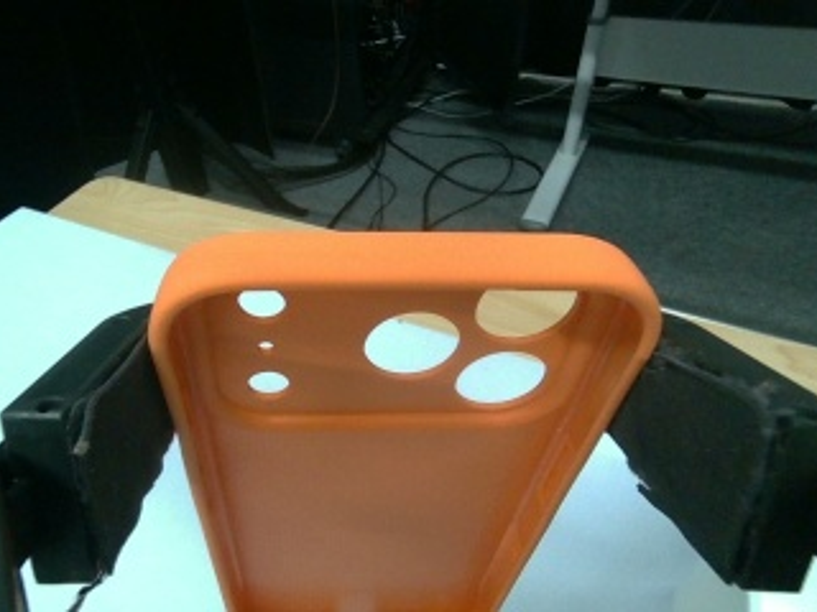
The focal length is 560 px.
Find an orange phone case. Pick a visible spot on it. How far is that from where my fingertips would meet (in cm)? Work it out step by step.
Where the fingertips would meet: pixel (377, 337), depth ~ 11.2 cm
Orange phone case: pixel (381, 485), depth ~ 10.7 cm
Forward = object depth - fingertip depth = 10.7 - 11.2 = -0.5 cm
Right of the fingertips ~ 0.1 cm
Down from the fingertips ~ 2.8 cm
Straight-line distance = sqrt(forward**2 + right**2 + down**2) = sqrt((-0.5)**2 + 0.1**2 + 2.8**2) = 2.8 cm
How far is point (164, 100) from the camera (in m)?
1.437
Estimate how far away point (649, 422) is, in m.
0.081
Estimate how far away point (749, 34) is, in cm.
124.8
